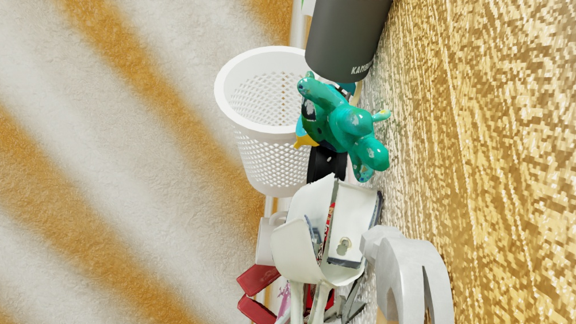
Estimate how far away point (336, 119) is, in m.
0.527
